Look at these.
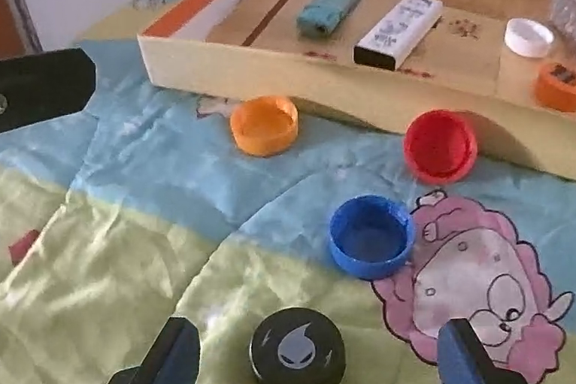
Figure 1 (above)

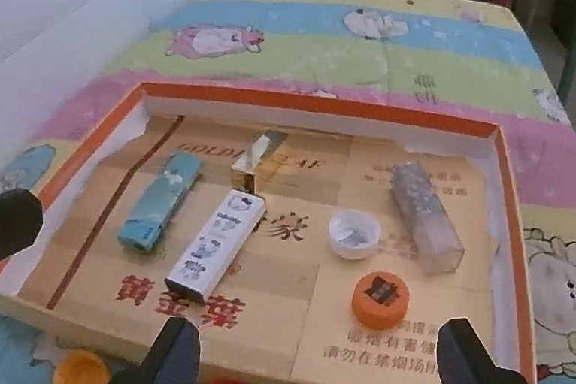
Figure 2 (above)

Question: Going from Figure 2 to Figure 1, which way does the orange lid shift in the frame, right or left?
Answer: Left

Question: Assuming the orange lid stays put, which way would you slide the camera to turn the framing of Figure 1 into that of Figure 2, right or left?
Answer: Left

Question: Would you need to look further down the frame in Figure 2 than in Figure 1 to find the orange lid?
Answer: Yes

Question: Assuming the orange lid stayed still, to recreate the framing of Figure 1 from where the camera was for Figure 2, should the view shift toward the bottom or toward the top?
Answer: Toward the bottom

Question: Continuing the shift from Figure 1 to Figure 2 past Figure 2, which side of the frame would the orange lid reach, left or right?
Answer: Right

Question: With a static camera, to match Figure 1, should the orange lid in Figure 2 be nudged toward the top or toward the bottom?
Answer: Toward the top

